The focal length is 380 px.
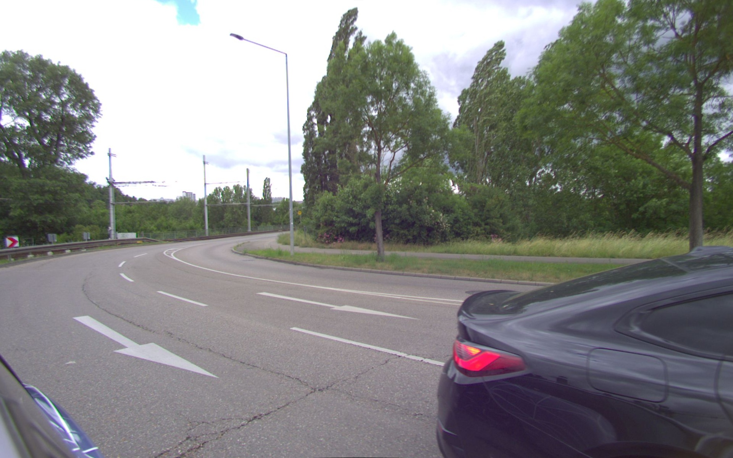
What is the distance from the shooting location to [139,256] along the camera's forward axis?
2471cm

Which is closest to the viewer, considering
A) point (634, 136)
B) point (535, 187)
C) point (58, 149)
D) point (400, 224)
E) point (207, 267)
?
point (634, 136)

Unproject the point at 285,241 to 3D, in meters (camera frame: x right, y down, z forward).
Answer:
(-6.54, 1.20, 33.03)

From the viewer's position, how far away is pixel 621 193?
3620 centimetres

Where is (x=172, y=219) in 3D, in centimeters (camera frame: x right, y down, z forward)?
(-3439, -150, 6969)

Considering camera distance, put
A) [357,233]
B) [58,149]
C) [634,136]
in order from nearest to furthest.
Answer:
[634,136], [357,233], [58,149]

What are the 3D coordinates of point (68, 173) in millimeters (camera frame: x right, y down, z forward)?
(-38278, -6905, 49921)

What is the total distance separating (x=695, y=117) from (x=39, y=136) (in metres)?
69.9

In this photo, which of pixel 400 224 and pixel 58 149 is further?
pixel 58 149

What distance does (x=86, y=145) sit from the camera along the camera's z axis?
53.6 meters

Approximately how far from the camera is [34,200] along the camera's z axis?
4695 centimetres

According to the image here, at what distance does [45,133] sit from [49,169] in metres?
5.08

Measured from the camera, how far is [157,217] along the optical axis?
221ft

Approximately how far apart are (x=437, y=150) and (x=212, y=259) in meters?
14.5

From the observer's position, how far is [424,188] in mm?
24058

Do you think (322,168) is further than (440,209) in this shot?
Yes

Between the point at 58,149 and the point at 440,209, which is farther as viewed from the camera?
the point at 58,149

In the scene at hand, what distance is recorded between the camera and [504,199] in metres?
26.6

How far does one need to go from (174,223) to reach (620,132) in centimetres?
7166

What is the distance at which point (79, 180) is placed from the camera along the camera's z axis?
53636 millimetres

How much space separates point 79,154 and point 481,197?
60457 millimetres

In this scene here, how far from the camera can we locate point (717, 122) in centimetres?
1337

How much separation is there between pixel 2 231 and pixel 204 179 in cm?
2538
